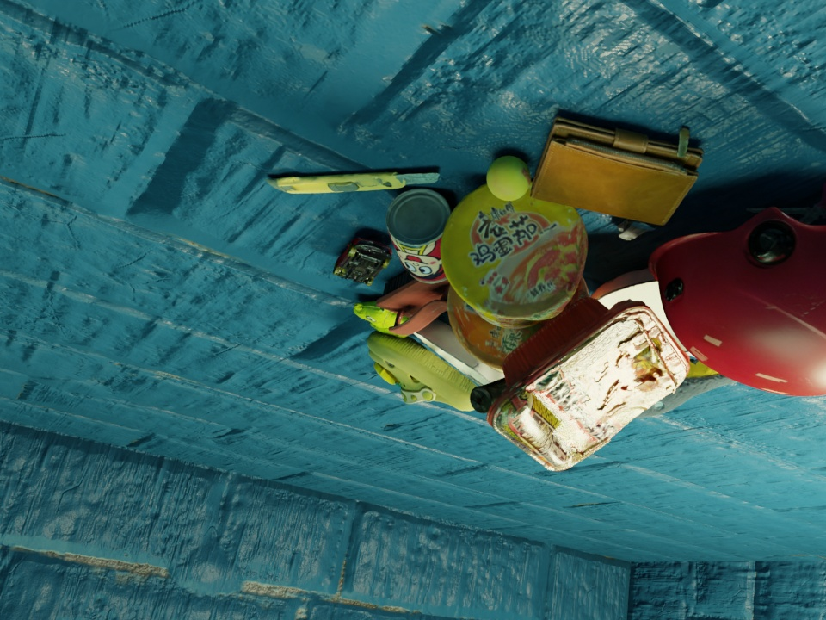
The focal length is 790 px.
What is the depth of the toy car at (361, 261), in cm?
92.1
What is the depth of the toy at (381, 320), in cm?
108.9
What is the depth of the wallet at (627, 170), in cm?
68.9
